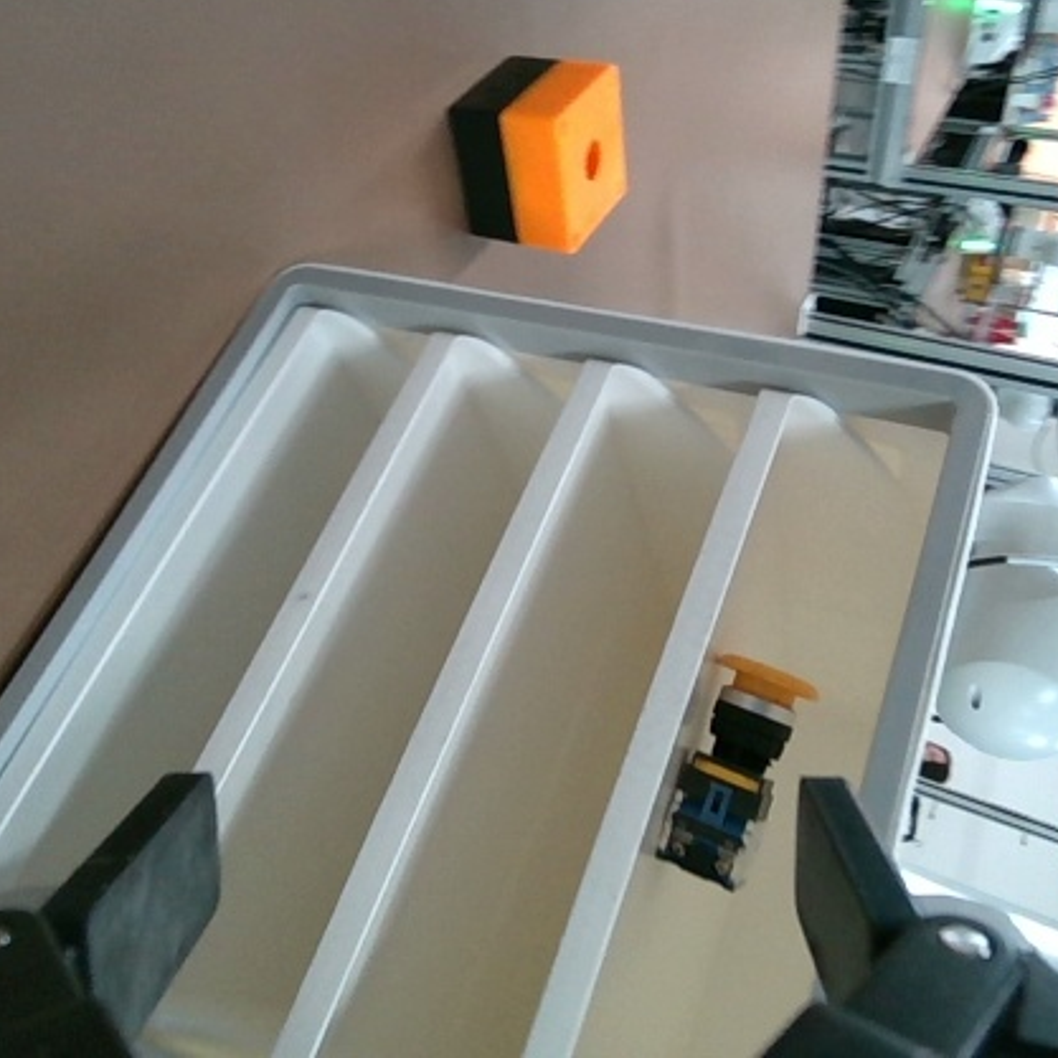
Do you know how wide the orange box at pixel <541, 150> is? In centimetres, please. about 9.5 centimetres
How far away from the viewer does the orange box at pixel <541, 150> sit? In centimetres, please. about 49.3 centimetres
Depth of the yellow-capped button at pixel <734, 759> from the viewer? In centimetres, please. about 34.9 centimetres
